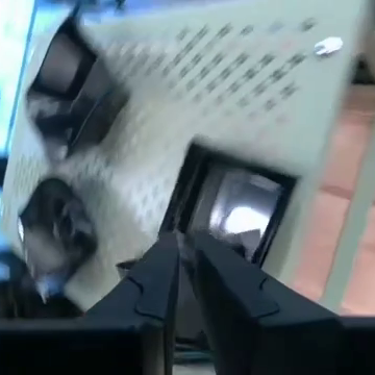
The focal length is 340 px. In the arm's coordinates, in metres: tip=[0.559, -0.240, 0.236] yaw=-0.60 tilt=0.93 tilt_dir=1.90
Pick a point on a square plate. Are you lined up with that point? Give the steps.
Square plate: at (228, 208)
Where the gripper would land if it went straight down: (295, 243)
Offset right in the image ~ -0.027 m
Offset up in the image ~ 0.018 m
Image right, in the arm's axes = (cos(yaw), sin(yaw)) = (cos(-0.60), sin(-0.60)) = (0.825, -0.565)
Image up, in the arm's axes = (-sin(yaw), cos(yaw)) = (0.565, 0.825)
Move = offset right * image right + offset up * image up = -0.027 * (0.825, -0.565) + 0.018 * (0.565, 0.825) = (-0.012, 0.030) m
Goal = tip + move = (0.559, -0.240) + (-0.012, 0.030) = (0.547, -0.210) m
Length of the move = sqrt((-0.012)**2 + 0.030**2) = 0.032 m
Lined up (within 0.02 m)? 0.032 >= 0.02, so no
